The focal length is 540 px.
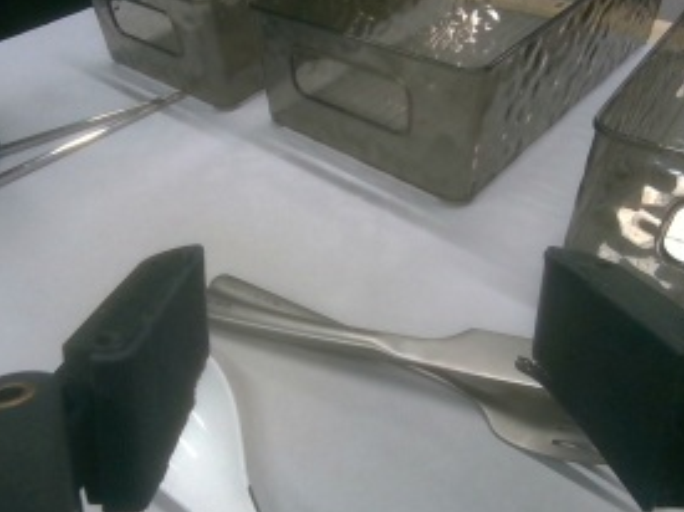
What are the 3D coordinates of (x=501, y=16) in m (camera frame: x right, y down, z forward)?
(0.133, -0.201, 0.451)

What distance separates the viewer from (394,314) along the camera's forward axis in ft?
0.78

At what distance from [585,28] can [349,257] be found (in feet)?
0.61

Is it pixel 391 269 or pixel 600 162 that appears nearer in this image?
pixel 600 162

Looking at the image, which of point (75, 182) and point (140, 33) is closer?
point (75, 182)

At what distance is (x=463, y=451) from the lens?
0.637 ft

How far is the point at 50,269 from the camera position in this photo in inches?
10.62

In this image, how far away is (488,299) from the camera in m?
0.24

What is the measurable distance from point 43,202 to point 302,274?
169 millimetres

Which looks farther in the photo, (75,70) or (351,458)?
(75,70)

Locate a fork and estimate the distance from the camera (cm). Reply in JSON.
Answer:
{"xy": [528, 423], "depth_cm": 19.9}

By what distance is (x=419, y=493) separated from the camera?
0.18 m

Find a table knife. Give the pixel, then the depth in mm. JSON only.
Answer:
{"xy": [294, 311], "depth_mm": 241}

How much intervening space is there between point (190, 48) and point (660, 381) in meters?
0.34

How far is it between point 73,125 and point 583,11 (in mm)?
329

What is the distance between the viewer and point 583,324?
8.9 centimetres

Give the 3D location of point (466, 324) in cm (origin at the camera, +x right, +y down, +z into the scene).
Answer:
(5.3, 2.9, 23.3)

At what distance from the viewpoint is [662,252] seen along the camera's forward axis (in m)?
0.21

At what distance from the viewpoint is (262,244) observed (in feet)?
0.90
